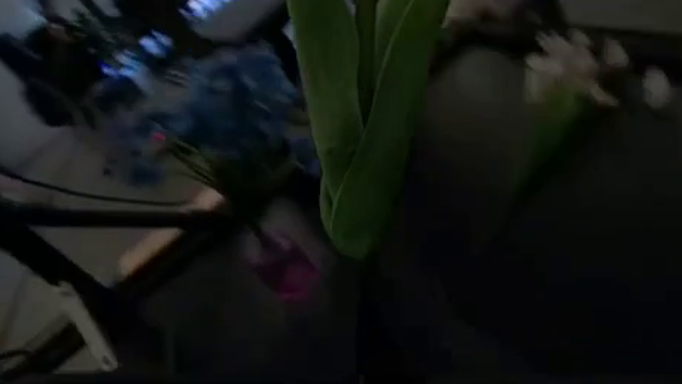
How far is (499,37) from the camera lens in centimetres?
72.1

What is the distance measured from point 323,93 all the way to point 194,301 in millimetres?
612

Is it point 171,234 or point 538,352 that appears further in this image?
point 171,234

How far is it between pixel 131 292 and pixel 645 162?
27.73 inches

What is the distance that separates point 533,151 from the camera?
524 mm

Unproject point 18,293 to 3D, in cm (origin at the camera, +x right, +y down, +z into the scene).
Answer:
(-232.5, 73.6, 331.9)

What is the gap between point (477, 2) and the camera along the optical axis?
2696 mm

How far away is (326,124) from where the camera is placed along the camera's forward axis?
4.36 inches

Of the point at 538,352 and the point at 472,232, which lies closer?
the point at 538,352

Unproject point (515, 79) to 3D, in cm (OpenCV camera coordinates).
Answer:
(22.8, -14.7, 64.5)

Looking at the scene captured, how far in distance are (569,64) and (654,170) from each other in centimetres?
16.4

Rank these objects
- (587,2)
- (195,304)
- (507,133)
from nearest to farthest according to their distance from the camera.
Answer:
(507,133)
(195,304)
(587,2)

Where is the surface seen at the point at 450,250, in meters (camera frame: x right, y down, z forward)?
(0.108, 0.059, 0.491)

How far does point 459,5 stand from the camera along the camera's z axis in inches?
105.08

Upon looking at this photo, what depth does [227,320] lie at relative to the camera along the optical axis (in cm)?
59.3

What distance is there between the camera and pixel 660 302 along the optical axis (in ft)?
1.161

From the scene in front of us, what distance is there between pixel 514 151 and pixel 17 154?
5966 millimetres

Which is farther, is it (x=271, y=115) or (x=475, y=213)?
(x=475, y=213)

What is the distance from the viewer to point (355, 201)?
11.4 centimetres

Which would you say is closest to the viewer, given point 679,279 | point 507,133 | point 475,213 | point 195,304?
point 679,279

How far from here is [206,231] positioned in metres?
0.762

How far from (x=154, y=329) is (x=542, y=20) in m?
0.713

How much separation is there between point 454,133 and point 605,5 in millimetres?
2000
